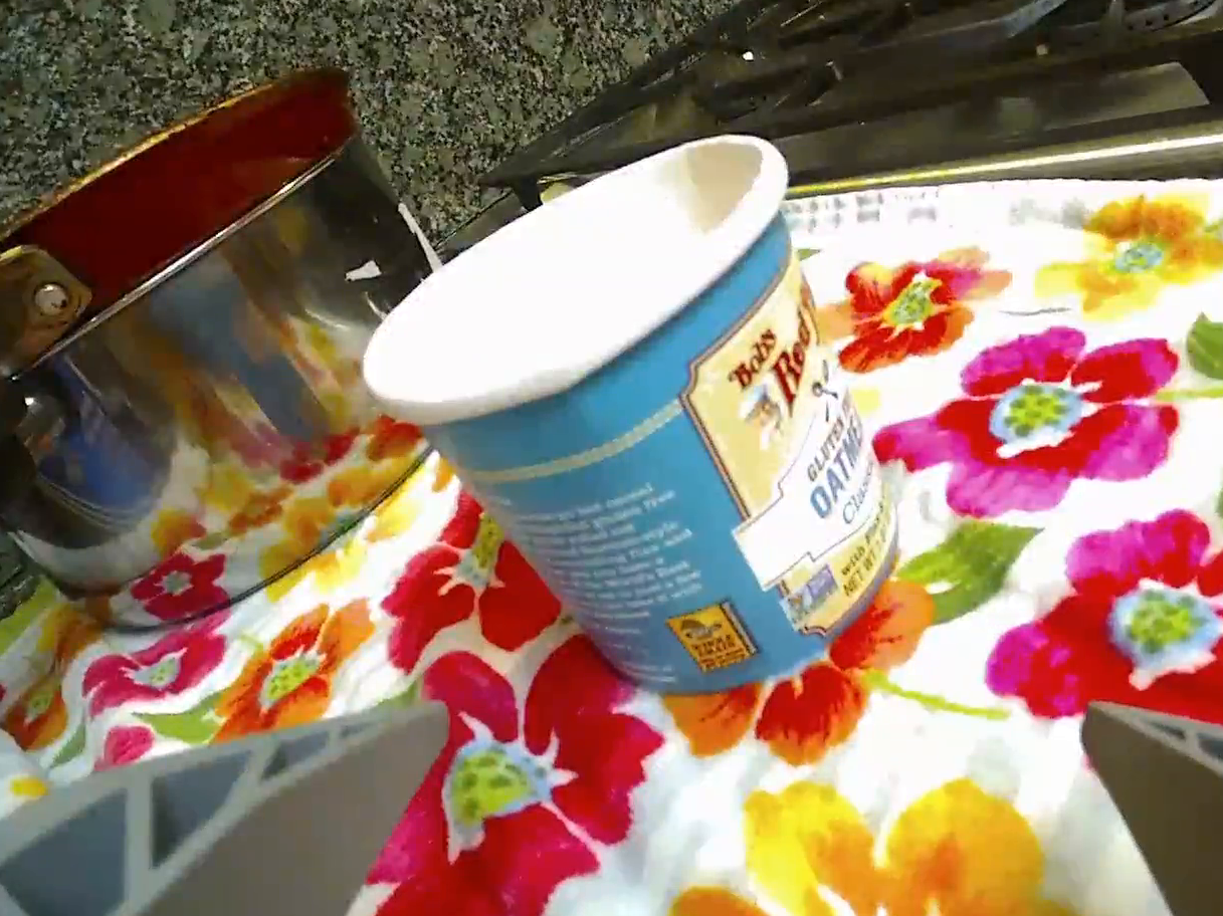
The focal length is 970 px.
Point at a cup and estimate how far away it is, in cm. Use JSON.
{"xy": [623, 377], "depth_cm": 14.7}
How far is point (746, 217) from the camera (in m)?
0.153
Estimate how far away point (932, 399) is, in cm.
24.3
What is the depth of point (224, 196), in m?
0.272
